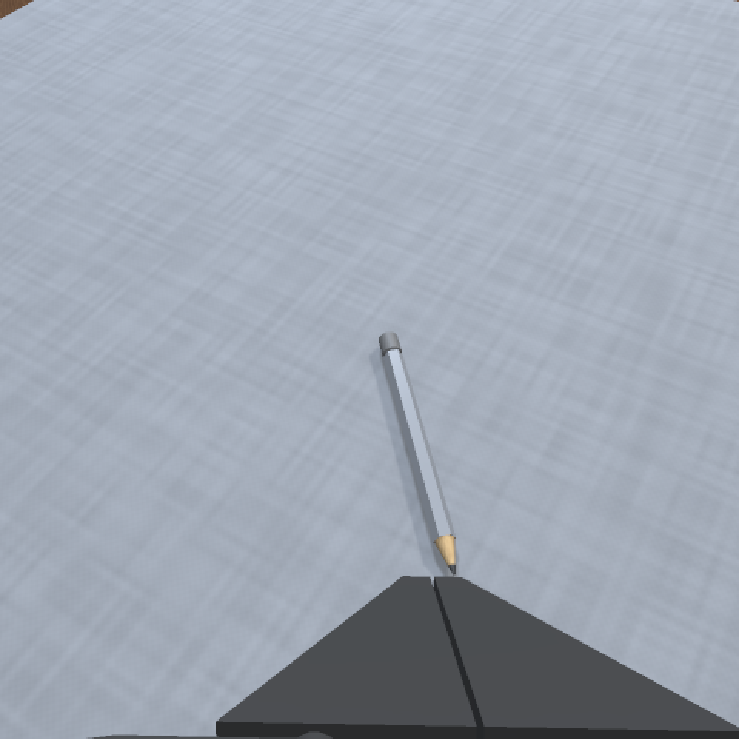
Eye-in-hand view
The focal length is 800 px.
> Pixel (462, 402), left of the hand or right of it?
right
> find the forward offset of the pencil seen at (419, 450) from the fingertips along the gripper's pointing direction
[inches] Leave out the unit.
4.5
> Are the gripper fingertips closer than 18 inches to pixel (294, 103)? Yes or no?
yes
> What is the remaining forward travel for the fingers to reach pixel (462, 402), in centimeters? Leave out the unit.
13.8
